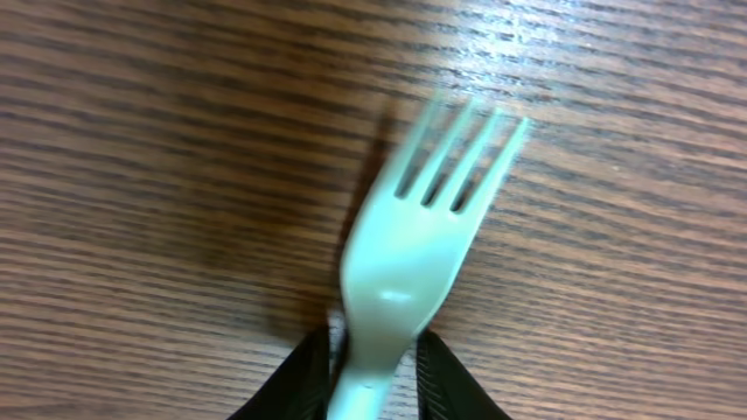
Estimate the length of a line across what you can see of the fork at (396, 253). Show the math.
True size: about 2.6 cm
Opposite edges: (351, 231), (453, 282)
Size in the image = sqrt((453 - 351)^2 + (282 - 231)^2) = 114 px
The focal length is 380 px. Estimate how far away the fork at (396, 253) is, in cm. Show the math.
Distance = focal length * true size / size in the image = 380 * 2.6 / 114 = 8.7 cm
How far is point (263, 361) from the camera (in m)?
0.097
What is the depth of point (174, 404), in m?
0.101
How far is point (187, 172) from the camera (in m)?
0.079
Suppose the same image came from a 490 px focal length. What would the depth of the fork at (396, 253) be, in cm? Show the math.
Distance = focal length * true size / size in the image = 490 * 2.6 / 114 = 11.2 cm
